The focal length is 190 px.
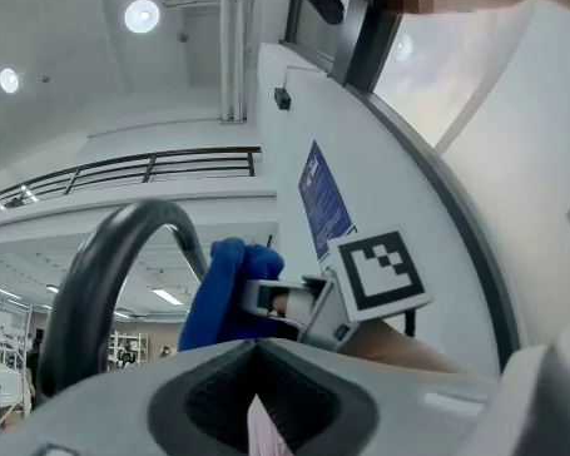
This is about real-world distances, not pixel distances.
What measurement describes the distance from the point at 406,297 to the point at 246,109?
3643 millimetres

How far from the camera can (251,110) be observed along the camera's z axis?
2986mm

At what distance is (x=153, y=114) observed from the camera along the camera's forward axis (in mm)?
2632

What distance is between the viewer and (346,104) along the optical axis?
0.81 meters

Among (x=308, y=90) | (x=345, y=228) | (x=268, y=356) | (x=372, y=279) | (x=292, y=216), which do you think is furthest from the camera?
(x=292, y=216)

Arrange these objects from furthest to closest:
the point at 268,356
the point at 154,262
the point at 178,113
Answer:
the point at 178,113 → the point at 154,262 → the point at 268,356

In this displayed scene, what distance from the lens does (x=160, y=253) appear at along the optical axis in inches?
84.54

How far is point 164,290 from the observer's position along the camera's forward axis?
253.6cm

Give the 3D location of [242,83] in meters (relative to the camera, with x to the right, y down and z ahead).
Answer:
(-0.594, -2.308, 2.599)

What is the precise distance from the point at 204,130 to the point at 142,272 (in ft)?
8.01

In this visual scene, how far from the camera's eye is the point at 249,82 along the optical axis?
2605 mm

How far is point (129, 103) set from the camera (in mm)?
2414

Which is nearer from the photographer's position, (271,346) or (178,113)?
(271,346)

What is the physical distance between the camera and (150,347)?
402.6 cm

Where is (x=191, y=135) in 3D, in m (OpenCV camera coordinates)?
(-1.438, -1.506, 2.658)

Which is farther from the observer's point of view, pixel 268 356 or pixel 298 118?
pixel 298 118

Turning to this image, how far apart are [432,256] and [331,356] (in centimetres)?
46.2

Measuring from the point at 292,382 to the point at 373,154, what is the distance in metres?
0.67

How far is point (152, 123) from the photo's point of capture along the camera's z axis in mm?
2682

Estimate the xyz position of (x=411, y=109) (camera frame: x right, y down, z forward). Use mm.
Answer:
(563, -526, 712)

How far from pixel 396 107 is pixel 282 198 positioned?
3.183 ft

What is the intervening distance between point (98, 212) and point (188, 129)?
2064 mm

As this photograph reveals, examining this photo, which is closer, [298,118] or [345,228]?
[345,228]
